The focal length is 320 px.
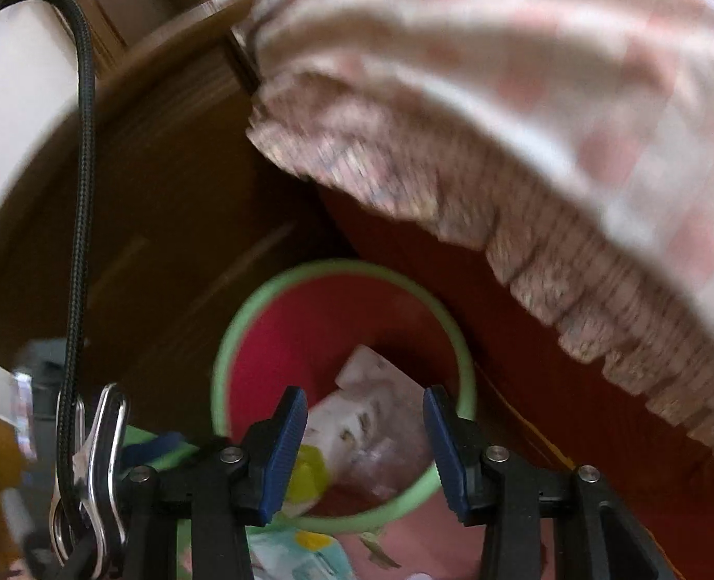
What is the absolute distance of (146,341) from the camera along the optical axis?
0.285 metres

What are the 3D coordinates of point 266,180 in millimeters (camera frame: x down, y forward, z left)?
(-102, 273, 83)

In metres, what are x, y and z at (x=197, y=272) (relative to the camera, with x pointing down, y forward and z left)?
(-0.019, 0.285, 0.157)

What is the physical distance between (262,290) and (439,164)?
25.0cm

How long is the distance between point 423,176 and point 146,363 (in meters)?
0.346

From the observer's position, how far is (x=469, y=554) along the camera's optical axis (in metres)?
0.310

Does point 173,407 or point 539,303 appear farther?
point 173,407

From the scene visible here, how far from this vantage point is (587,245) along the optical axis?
7.6cm

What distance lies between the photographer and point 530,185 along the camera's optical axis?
8.7cm

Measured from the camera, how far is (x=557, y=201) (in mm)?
77

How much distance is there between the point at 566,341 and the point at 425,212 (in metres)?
0.073

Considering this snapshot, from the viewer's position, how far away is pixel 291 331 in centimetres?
36.4

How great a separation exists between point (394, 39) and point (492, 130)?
2.26 inches

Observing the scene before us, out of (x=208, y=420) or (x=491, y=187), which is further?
(x=208, y=420)

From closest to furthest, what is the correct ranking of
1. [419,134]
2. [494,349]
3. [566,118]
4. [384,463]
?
1. [566,118]
2. [419,134]
3. [494,349]
4. [384,463]

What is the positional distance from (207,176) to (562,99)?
257 millimetres

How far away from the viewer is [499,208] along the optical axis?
10.7cm

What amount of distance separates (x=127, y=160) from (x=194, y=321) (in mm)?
187

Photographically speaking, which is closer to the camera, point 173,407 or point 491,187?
point 491,187

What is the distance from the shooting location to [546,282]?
0.094 metres

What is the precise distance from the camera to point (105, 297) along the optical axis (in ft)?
0.750

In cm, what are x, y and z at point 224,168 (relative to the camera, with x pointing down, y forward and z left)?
(-10.5, 24.2, 11.4)

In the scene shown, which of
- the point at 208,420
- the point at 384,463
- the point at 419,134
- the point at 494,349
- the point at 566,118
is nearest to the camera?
the point at 566,118
